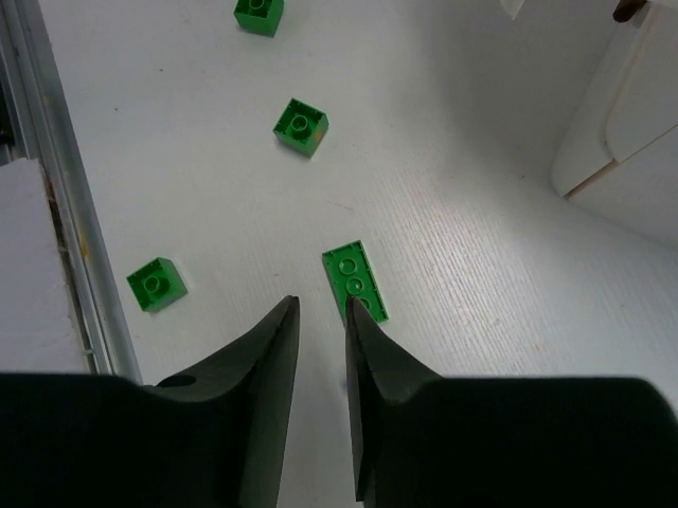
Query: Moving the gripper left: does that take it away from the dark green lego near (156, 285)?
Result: No.
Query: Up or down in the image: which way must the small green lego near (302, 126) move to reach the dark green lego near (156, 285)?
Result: down
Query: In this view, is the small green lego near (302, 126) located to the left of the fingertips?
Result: Yes.
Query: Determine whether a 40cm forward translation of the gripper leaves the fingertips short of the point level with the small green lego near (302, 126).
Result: No.
